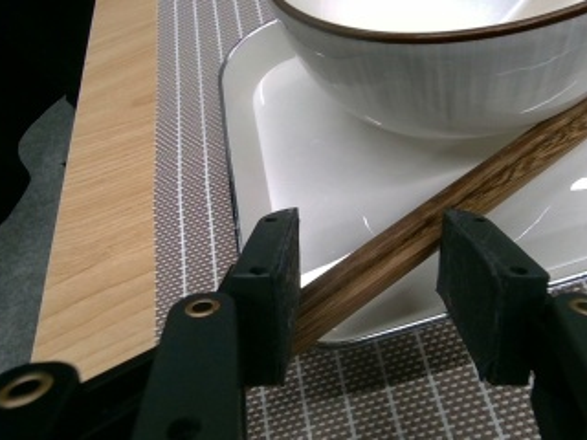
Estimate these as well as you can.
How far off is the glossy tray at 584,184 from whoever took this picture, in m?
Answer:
0.120
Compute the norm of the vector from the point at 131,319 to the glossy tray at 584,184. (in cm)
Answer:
16.6
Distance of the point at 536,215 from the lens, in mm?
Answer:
120
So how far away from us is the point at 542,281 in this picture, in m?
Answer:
0.064
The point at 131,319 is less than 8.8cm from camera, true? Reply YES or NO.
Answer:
NO.
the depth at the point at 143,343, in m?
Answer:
0.149
